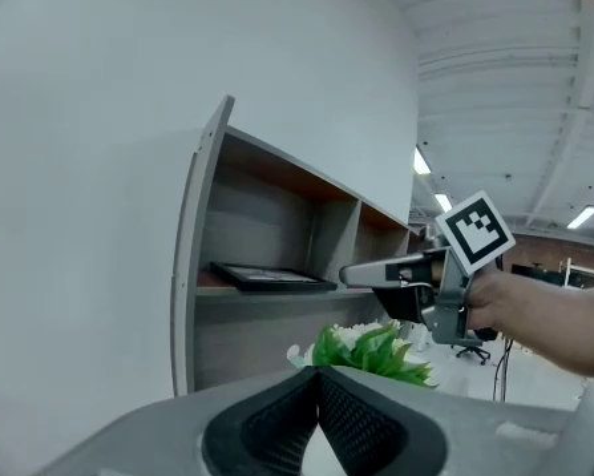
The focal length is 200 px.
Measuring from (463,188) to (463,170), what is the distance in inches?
31.13

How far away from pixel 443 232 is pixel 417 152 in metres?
2.477

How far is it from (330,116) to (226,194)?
0.397 metres

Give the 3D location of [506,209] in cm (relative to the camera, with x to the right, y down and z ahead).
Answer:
(481.8, -88.0, 325.7)

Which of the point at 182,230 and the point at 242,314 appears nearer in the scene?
the point at 182,230

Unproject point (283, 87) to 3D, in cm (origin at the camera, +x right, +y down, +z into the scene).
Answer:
(-4.1, -37.7, 45.5)

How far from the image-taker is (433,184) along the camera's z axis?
3595 millimetres

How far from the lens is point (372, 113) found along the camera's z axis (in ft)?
2.282

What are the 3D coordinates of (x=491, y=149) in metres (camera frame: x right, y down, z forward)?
(2.578, -1.342, 1.955)

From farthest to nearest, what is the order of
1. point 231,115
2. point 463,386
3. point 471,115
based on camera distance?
point 471,115, point 463,386, point 231,115

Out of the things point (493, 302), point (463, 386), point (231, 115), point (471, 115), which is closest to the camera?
point (493, 302)

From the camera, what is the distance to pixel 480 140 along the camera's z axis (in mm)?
1908

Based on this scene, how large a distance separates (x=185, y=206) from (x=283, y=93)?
36.0 centimetres

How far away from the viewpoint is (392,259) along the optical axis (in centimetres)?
19.9

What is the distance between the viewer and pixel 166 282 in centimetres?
33.4

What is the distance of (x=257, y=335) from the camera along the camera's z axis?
44.6cm

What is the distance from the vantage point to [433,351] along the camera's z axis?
2.424m

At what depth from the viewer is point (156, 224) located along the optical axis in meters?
0.323

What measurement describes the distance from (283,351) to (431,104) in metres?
2.666

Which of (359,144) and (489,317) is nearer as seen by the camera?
(489,317)

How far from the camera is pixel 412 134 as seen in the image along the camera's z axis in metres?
0.954

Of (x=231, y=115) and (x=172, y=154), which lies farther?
(x=231, y=115)

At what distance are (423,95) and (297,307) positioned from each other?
2.451 metres
